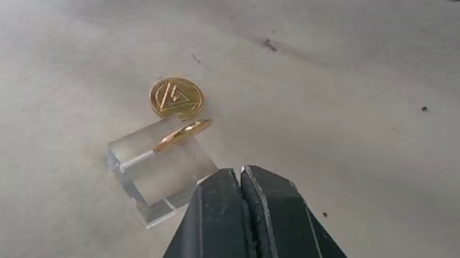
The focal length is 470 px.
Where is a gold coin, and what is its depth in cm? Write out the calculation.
Location: (176, 96)
Opposite edges: (149, 98), (203, 98)
Apparent span = 203 - 149 = 54 px
Actual span ≈ 2.2 cm
Distance = focal length × actual span / apparent span = 470 × 2.2 / 54 = 19.1 cm
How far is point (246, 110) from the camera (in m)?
0.20
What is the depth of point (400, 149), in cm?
19.5
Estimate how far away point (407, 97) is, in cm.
21.2
